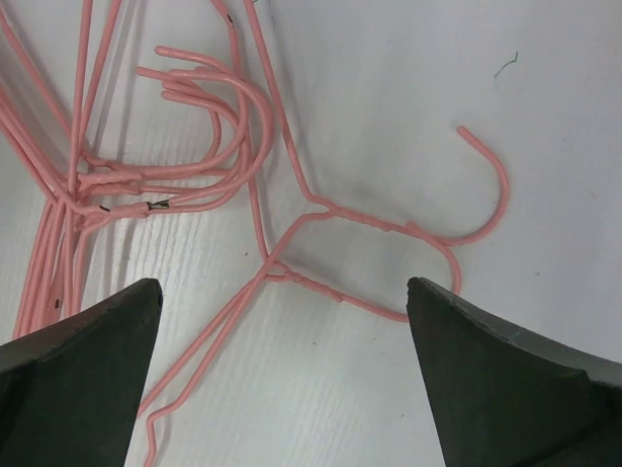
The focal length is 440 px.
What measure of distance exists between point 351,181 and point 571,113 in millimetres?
122

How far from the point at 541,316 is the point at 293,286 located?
0.139m

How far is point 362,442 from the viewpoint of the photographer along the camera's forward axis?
0.843 feet

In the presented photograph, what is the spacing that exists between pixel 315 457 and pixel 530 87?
0.240m

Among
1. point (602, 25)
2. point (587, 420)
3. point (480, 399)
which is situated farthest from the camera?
point (602, 25)

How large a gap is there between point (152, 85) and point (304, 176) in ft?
0.324

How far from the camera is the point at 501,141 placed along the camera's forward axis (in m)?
0.241

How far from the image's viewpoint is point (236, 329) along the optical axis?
250 millimetres

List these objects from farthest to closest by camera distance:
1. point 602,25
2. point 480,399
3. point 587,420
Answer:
1. point 602,25
2. point 480,399
3. point 587,420

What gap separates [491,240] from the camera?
0.246m

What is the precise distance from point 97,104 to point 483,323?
0.229 m

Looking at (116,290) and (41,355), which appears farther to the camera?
(116,290)

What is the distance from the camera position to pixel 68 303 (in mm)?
247

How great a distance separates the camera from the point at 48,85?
23.7cm

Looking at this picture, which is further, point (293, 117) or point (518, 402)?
point (293, 117)

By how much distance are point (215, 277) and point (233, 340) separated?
0.039 metres

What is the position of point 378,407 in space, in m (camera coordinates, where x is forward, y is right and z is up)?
(0.255, 0.039, -0.101)

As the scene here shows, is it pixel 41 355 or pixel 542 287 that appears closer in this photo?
pixel 41 355

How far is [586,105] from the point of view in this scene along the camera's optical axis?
239 mm

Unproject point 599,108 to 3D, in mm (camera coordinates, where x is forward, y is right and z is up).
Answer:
(239, 152, 66)

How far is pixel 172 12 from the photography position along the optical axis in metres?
0.234

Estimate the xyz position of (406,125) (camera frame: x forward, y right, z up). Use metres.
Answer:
(0.240, 0.051, 0.058)

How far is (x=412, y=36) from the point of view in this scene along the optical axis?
0.236m
